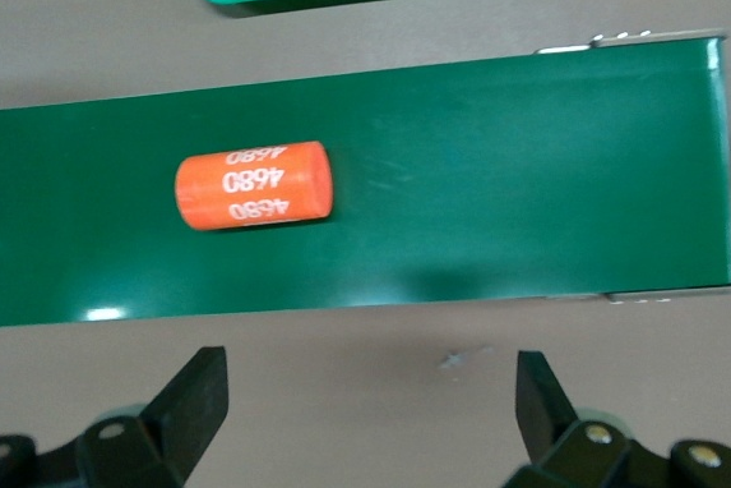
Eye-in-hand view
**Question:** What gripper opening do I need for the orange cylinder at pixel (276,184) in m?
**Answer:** 0.044

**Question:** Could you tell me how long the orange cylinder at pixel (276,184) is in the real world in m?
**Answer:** 0.090

